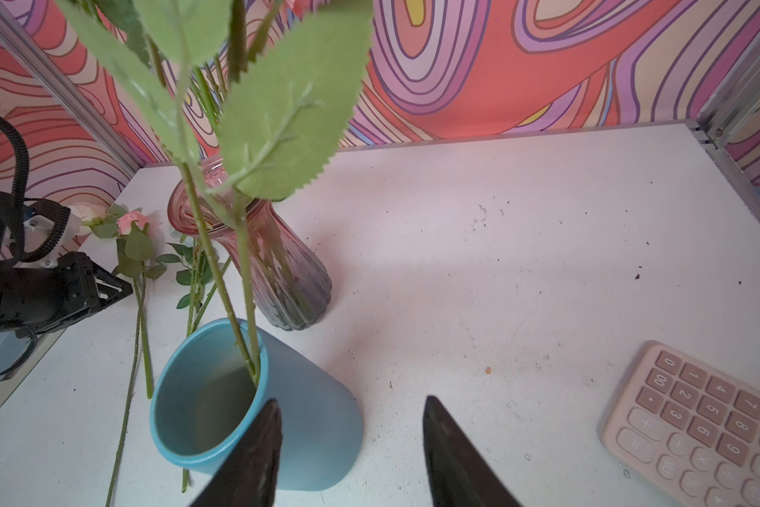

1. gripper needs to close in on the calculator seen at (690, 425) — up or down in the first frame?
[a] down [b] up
a
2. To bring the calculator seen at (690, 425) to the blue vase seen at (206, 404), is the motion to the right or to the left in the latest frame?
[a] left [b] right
a
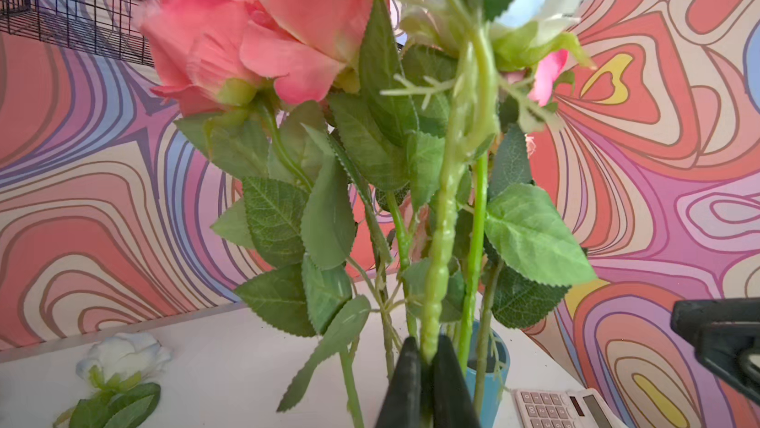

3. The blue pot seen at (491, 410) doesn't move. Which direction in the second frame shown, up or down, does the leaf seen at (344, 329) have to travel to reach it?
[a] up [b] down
b
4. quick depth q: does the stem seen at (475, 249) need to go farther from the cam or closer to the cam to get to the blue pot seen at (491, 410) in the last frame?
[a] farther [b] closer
a
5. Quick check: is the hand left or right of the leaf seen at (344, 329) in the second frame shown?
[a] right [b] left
a
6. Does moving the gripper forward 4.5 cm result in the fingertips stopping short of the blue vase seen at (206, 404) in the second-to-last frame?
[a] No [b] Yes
b
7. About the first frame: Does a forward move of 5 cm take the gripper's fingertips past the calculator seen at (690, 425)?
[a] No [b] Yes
a
